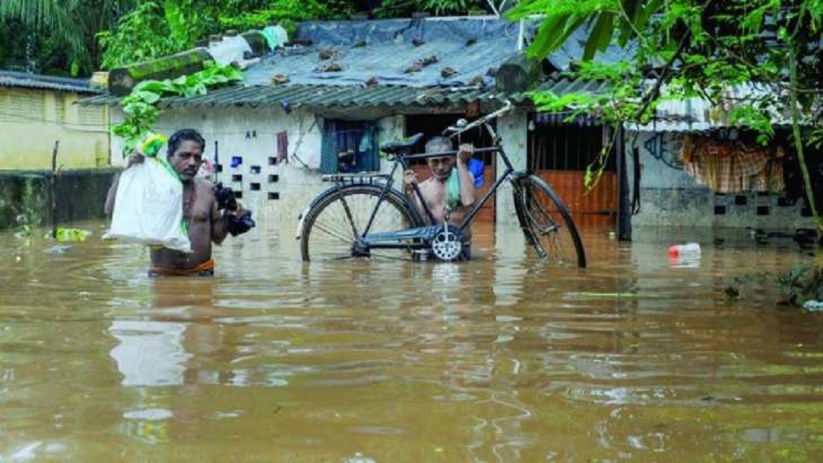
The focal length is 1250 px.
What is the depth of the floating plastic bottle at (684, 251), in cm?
1232.8
